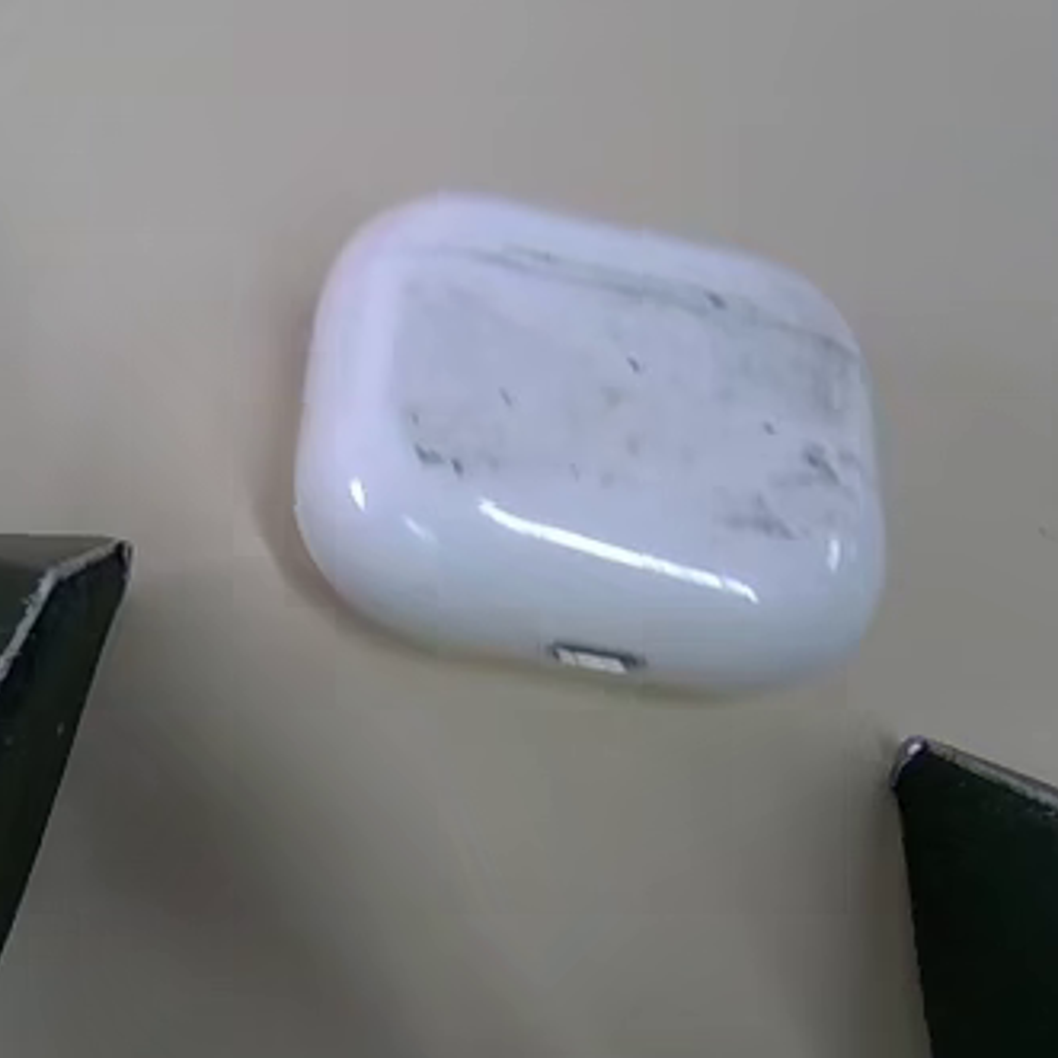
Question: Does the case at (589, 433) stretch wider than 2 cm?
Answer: Yes

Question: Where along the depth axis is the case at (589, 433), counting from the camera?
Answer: 9.3 cm

